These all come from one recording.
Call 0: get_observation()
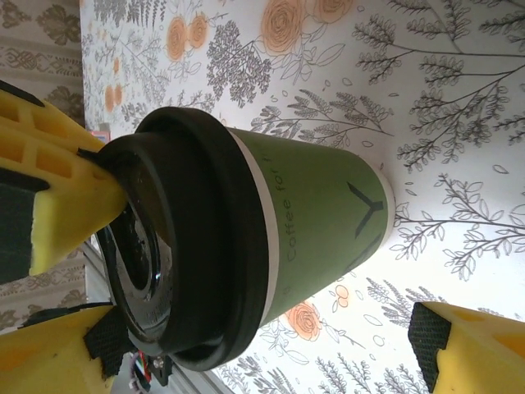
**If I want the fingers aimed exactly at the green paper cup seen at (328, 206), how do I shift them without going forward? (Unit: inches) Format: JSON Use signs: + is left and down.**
{"left_in": -0.8, "down_in": -0.8}

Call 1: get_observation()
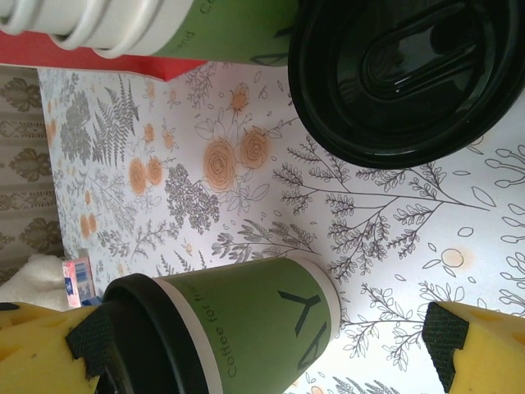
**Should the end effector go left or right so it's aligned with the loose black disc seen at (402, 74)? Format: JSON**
{"estimate": "right"}

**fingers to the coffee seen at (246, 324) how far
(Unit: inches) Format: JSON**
{"estimate_in": 1.8}

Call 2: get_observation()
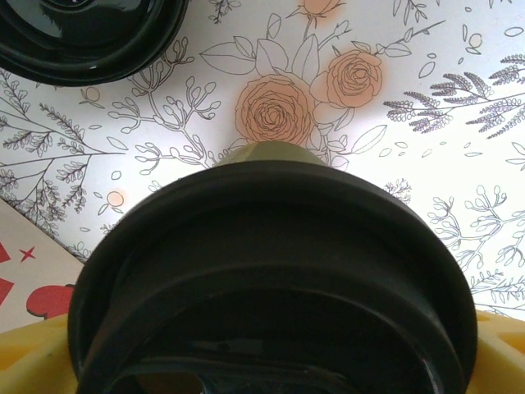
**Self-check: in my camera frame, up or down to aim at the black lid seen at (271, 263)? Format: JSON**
{"estimate": "up"}

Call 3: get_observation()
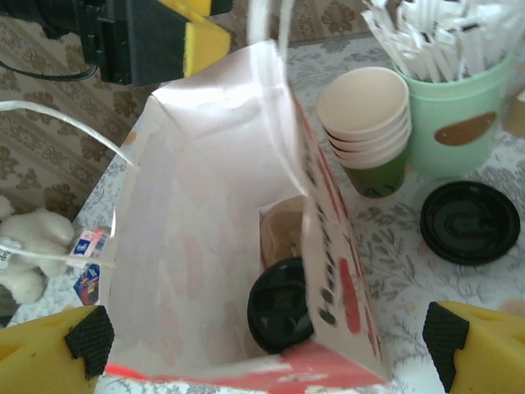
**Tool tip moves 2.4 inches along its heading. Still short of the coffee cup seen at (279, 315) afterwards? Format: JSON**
{"estimate": true}

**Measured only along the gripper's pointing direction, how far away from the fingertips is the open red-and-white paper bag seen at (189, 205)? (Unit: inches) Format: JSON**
{"estimate_in": 7.5}

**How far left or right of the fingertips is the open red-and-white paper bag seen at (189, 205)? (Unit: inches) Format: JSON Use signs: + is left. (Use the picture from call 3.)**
{"left_in": 2.7}

